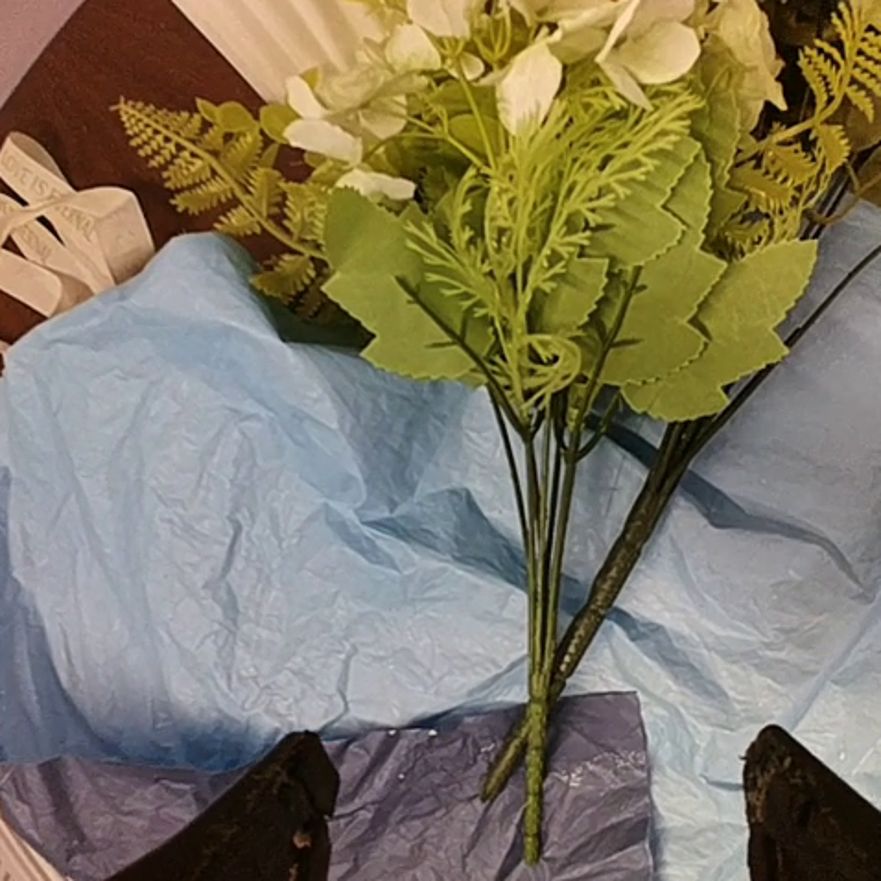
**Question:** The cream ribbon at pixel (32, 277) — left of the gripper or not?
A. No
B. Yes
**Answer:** B. Yes

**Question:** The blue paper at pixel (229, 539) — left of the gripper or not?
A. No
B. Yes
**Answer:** B. Yes

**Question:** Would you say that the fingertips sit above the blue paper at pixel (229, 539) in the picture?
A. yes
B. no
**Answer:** B. no

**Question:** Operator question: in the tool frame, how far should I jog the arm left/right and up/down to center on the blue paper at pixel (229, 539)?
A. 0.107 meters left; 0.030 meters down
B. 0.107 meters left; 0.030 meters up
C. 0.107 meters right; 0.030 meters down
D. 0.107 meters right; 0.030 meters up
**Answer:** A. 0.107 meters left; 0.030 meters down

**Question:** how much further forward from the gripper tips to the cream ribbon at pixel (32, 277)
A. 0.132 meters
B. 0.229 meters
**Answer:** B. 0.229 meters

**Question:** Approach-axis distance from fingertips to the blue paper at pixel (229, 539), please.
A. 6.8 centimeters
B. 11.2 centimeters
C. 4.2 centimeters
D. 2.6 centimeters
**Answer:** B. 11.2 centimeters

